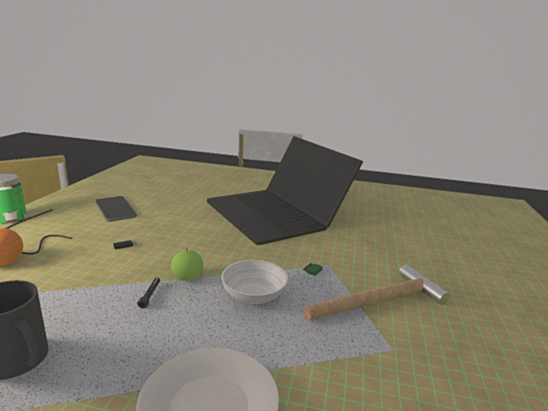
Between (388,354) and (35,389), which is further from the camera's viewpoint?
(388,354)

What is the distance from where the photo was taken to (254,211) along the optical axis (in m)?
1.094

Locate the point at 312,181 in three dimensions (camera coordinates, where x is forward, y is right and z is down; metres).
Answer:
(1.120, 0.108, -0.069)

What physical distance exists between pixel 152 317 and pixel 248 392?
0.230 m

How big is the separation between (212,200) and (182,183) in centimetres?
21.4

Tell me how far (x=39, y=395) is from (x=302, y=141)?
2.999ft

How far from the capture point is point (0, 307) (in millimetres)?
570

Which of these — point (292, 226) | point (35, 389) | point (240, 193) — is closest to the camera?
point (35, 389)

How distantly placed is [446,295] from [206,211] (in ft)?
2.109

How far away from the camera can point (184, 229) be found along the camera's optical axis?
38.97 inches

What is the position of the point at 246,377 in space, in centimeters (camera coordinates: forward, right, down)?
(54.1, -3.8, 23.5)

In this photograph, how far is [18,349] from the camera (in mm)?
523

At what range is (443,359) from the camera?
0.610 meters

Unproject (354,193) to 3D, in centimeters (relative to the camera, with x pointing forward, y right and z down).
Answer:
(131.1, 26.6, -3.8)

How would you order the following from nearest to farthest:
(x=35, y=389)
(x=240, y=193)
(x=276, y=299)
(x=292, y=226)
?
(x=35, y=389) → (x=276, y=299) → (x=292, y=226) → (x=240, y=193)

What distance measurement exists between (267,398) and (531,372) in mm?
404

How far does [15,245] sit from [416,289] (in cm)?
78.7

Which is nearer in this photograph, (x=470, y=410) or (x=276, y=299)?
(x=470, y=410)

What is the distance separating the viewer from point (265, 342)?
62.1cm

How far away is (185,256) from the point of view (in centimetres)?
75.0

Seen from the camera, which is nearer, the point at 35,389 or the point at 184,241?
the point at 35,389

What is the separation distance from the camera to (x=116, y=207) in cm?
107.2

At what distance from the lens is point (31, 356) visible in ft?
1.656
